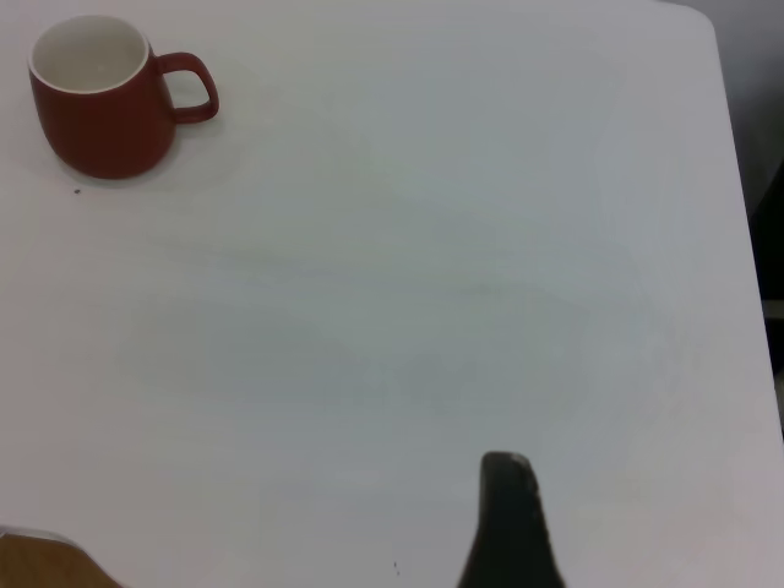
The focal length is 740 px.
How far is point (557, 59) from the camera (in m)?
0.672
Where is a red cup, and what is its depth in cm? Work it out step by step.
Pixel: (104, 104)
Edge pixels: (49, 142), (153, 53)
Size in pixels = √((153 − 49)² + (142 − 53)²) = 137 px
Actual size ≈ 10.1 cm
Distance from the camera = focal length × actual size / size in pixels = 740 × 10.1 / 137 = 54.6 cm
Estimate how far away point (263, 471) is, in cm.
46.5
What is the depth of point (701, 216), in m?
0.593
